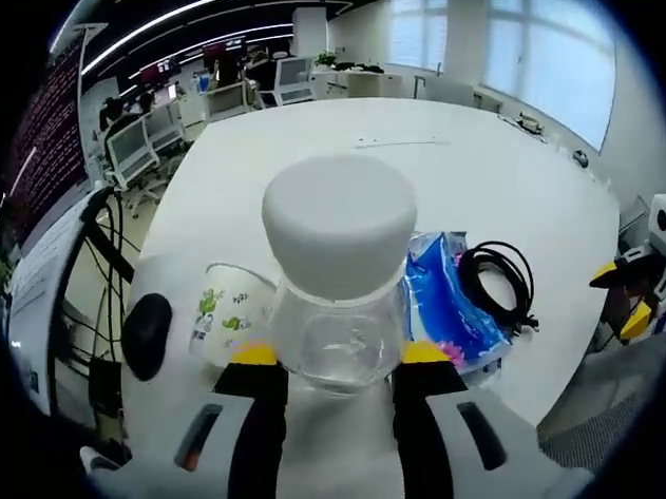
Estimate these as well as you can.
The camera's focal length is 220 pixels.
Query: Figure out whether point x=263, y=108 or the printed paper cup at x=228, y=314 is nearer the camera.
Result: Of the two, the printed paper cup at x=228, y=314 and point x=263, y=108, the one nearest the camera is the printed paper cup at x=228, y=314.
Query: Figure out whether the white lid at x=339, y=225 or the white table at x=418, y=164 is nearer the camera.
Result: Of the two, the white table at x=418, y=164 and the white lid at x=339, y=225, the one nearest the camera is the white lid.
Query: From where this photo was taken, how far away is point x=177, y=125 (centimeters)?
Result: In this image, the depth of point x=177, y=125 is roughly 190.2 centimeters.
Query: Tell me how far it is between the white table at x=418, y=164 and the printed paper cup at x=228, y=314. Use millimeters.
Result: As the crow flies, the white table at x=418, y=164 to the printed paper cup at x=228, y=314 is 422 millimeters.
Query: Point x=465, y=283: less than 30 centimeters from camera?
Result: Yes
